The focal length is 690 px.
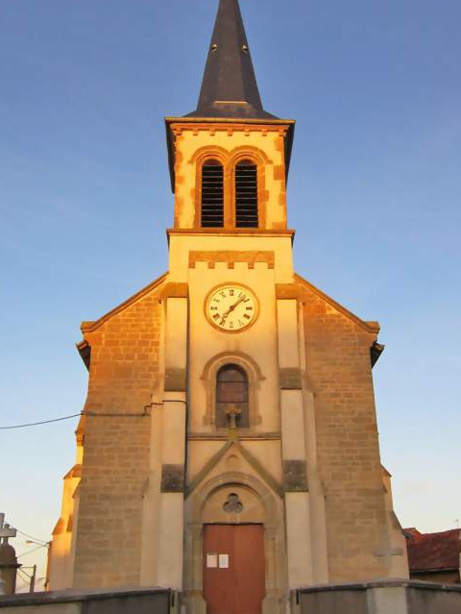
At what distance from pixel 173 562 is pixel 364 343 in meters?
7.32

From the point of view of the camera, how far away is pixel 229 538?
15633 mm

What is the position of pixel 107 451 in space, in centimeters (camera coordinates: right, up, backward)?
(-294, -343, -1636)

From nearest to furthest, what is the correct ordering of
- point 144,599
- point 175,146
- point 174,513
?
point 144,599
point 174,513
point 175,146

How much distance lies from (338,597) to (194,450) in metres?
7.13

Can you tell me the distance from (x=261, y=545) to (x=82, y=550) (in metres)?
4.03

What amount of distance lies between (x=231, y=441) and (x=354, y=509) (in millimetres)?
3270

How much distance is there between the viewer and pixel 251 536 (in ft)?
51.5

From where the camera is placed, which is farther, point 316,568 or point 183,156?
point 183,156

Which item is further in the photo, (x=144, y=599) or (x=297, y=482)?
(x=297, y=482)

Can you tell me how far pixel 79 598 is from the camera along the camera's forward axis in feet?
26.8

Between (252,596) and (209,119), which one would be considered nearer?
(252,596)

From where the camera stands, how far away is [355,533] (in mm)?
15690

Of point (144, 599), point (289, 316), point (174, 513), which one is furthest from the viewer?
point (289, 316)

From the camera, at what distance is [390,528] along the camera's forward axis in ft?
51.9

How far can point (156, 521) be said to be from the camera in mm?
15438

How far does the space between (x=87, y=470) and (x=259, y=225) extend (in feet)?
27.1

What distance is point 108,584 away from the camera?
15.1 metres

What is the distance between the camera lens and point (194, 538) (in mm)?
15424

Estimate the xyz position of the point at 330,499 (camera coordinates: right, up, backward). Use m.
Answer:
(2.35, -4.50, -16.02)

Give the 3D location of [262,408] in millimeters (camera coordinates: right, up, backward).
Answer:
(798, -2524, -16976)

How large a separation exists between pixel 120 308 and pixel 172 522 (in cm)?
589

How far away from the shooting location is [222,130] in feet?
68.9
